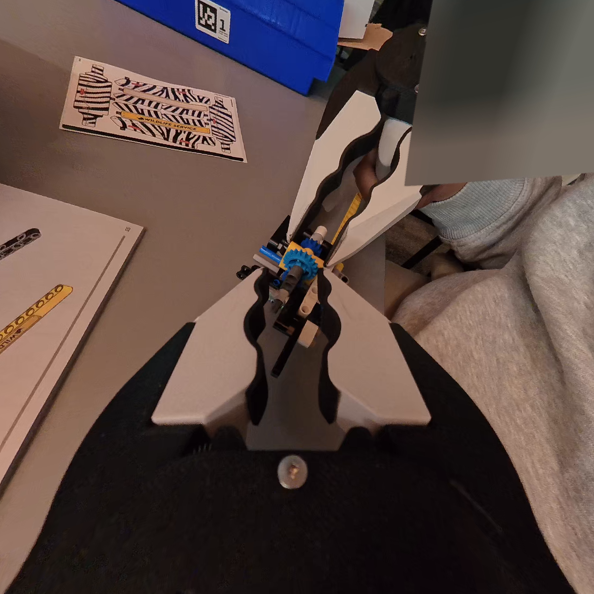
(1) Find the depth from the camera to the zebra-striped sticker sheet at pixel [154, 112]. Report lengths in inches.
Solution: 9.5 in
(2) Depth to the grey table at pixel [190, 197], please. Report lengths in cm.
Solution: 21.2 cm
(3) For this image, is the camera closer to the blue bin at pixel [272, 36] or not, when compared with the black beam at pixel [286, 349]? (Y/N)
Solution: N
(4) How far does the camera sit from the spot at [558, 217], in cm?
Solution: 18.5 cm
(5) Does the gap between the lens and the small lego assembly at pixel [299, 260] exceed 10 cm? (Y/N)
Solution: Y
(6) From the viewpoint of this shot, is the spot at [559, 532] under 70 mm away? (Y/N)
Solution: N
